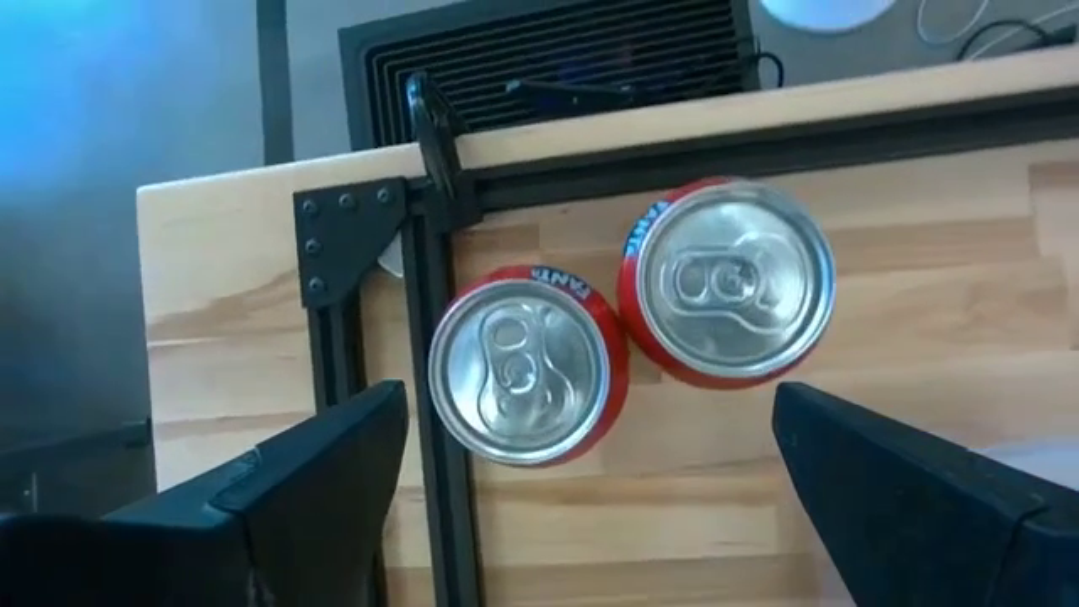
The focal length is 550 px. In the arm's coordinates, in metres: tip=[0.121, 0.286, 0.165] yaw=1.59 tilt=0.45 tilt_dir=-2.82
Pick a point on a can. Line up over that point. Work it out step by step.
Can: pixel (530, 348)
Spot straight below the gripper: (604, 388)
Gap right in the image ≈ -0.022 m
Gap up in the image ≈ 0.011 m
Image right, in the arm's axes = (cos(yaw), sin(yaw)) = (cos(1.59), sin(1.59)) = (-0.019, 1.000)
Image up, in the arm's axes = (-sin(yaw), cos(yaw)) = (-1.000, -0.019)
Move = gap right * image right + gap up * image up = -0.022 * (-0.019, 1.000) + 0.011 * (-1.000, -0.019) = (-0.011, -0.022) m
Goal = tip + move = (0.121, 0.286) + (-0.011, -0.022) = (0.110, 0.264) m
Distance to move = sqrt((-0.011)^2 + (-0.022)^2) = 0.025 m
Already lined up (within 0.02 m)? 0.025 >= 0.02, so no
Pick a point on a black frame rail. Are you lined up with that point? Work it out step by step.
Black frame rail: pixel (349, 216)
Spot straight below the gripper: (604, 388)
Gap right in the image ≈ -0.130 m
Gap up in the image ≈ 0.079 m
Image right, in the arm's axes = (cos(yaw), sin(yaw)) = (cos(1.59), sin(1.59)) = (-0.019, 1.000)
Image up, in the arm's axes = (-sin(yaw), cos(yaw)) = (-1.000, -0.019)
Move = gap right * image right + gap up * image up = -0.130 * (-0.019, 1.000) + 0.079 * (-1.000, -0.019) = (-0.077, -0.132) m
Goal = tip + move = (0.121, 0.286) + (-0.077, -0.132) = (0.044, 0.154) m
Distance to move = sqrt((-0.077)^2 + (-0.132)^2) = 0.153 m
Lined up (within 0.02 m)? 0.153 >= 0.02, so no
